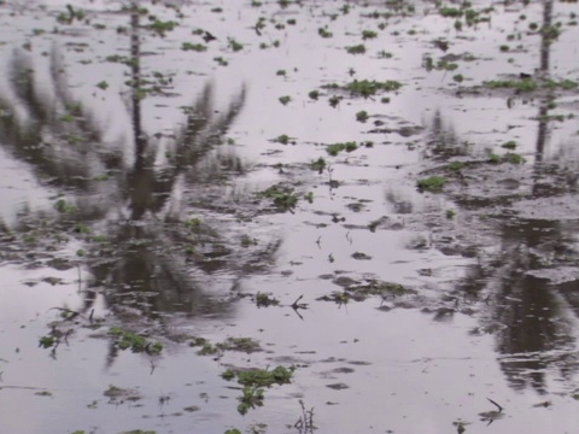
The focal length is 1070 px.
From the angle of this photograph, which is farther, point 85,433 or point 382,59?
point 382,59

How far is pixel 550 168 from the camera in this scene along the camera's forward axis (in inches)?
507

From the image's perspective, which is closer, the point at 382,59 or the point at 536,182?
the point at 536,182

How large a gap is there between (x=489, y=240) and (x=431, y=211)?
1.04m

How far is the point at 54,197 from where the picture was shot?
11.6 metres

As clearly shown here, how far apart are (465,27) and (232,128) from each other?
9.69m

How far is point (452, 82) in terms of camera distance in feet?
57.7

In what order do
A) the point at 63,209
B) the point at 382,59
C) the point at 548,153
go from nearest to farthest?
the point at 63,209, the point at 548,153, the point at 382,59

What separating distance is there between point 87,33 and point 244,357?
1450 centimetres

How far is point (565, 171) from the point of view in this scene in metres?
12.8

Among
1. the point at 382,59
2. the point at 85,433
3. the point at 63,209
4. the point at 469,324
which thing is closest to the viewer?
the point at 85,433

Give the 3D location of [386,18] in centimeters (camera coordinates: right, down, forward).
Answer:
(213, -435, 2339)

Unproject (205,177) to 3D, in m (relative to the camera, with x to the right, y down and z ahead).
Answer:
(-0.97, -0.46, 12.47)

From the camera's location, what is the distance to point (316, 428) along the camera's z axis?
7.10m

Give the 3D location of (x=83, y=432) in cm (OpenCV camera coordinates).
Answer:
(-132, 138, 690)

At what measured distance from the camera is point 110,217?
36.2 feet

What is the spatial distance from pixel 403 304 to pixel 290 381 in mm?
1724

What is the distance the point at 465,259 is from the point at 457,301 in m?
1.00

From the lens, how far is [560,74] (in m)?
18.0

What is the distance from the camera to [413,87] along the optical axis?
1712 cm

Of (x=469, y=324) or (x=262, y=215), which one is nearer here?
(x=469, y=324)

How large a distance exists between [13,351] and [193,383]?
59.4 inches

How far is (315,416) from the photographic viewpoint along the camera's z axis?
23.8ft
